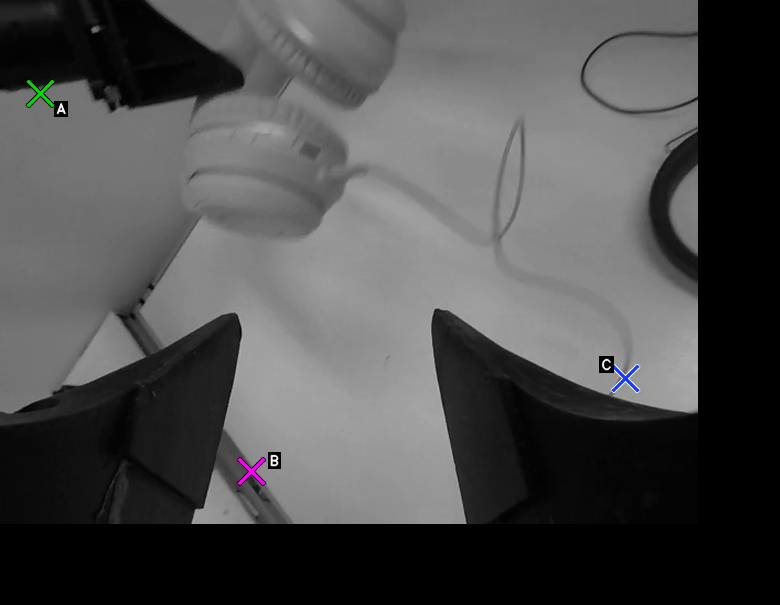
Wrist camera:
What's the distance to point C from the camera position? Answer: 32.8 cm.
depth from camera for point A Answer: 57.0 cm.
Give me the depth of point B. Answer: 48.3 cm.
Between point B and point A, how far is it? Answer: 55.2 cm.
